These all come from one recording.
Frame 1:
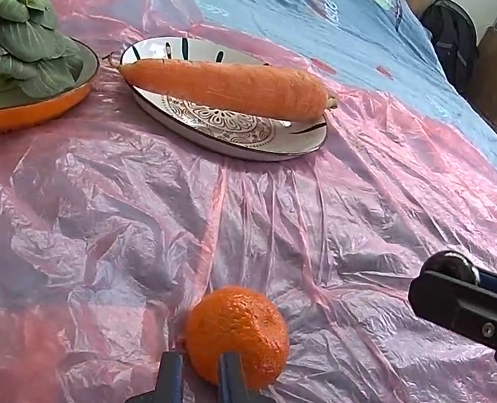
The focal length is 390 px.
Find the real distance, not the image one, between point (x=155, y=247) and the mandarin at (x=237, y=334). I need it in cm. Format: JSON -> {"estimate_cm": 6.8}
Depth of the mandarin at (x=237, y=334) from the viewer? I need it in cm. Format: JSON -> {"estimate_cm": 14.1}
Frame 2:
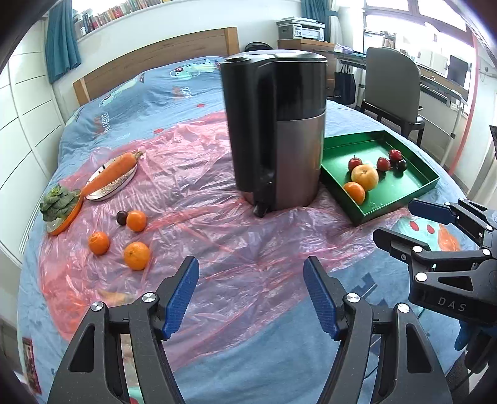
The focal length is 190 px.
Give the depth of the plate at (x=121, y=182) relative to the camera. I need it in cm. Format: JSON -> {"estimate_cm": 40.3}
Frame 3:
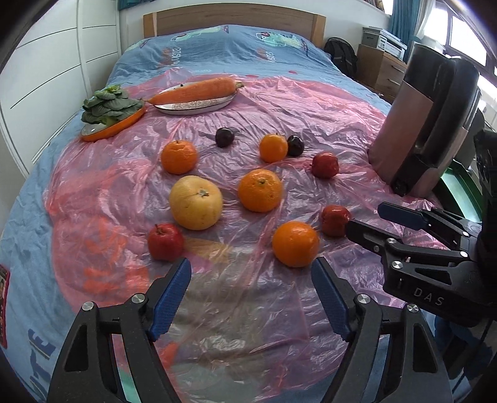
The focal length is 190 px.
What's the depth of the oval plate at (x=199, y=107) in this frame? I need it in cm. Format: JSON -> {"estimate_cm": 32.6}
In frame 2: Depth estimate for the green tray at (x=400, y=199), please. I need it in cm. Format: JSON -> {"estimate_cm": 25.4}
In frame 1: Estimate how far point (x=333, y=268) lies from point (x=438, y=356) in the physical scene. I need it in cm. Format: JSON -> {"estimate_cm": 9.1}
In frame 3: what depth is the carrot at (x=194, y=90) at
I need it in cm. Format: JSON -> {"estimate_cm": 32.3}
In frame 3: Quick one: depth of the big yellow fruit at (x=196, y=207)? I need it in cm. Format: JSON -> {"estimate_cm": 15.8}
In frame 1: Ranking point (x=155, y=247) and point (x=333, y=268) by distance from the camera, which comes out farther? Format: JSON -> {"estimate": "point (x=333, y=268)"}
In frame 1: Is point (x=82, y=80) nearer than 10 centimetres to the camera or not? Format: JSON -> {"estimate": false}
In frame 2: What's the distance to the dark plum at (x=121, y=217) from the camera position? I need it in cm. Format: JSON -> {"estimate_cm": 31.1}
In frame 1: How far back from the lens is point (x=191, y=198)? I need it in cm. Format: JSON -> {"estimate_cm": 22.5}
